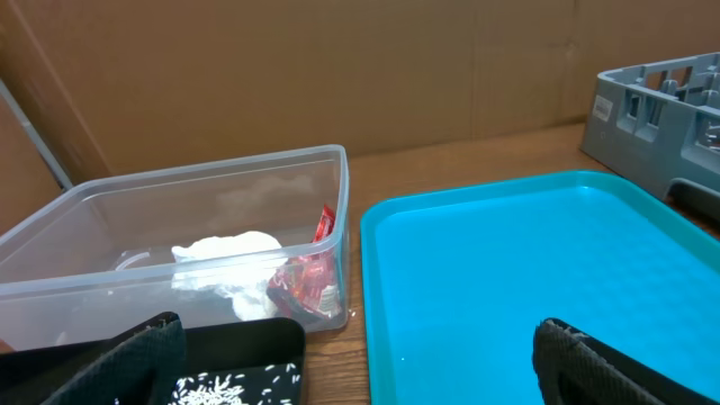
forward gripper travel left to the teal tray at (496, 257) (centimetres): 22
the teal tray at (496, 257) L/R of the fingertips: right
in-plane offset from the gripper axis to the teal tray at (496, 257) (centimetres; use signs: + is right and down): [13, 13]
